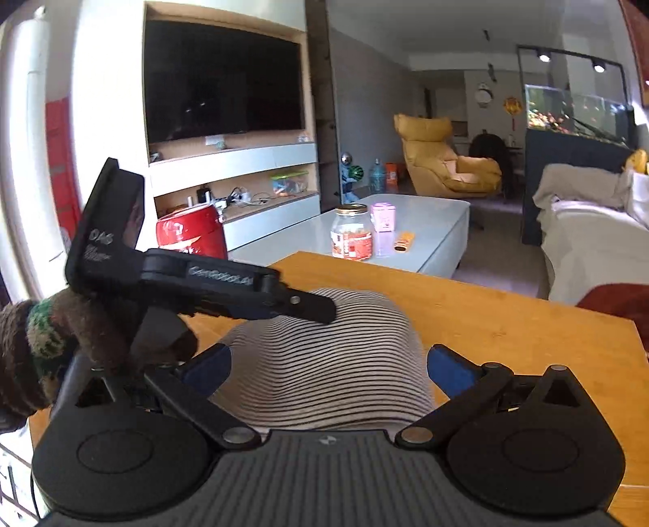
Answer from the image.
Input: Can you tell how far the orange packet at (403, 240) is from the camera?
Output: 87 centimeters
Input: What's the z-distance of the white coffee table at (425, 219) from the camera?
Output: 105 centimeters
Input: the depth at the spot at (207, 62)?
Output: 174 centimeters
Input: Which is farther out, the jar at (352, 236) or the pink tin at (383, 217)?
Output: the pink tin
